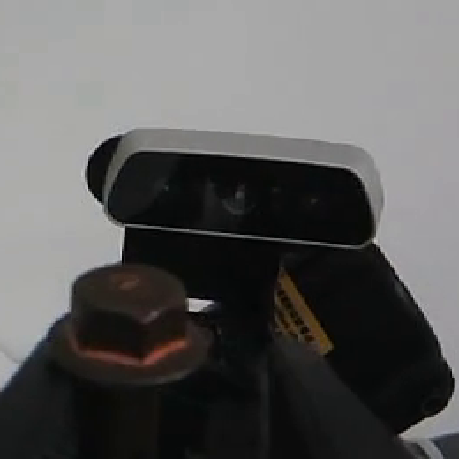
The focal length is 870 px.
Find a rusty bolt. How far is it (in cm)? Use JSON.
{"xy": [127, 308], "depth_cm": 9.5}
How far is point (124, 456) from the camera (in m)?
0.096
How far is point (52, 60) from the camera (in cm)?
62.9
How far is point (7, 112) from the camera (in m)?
0.647
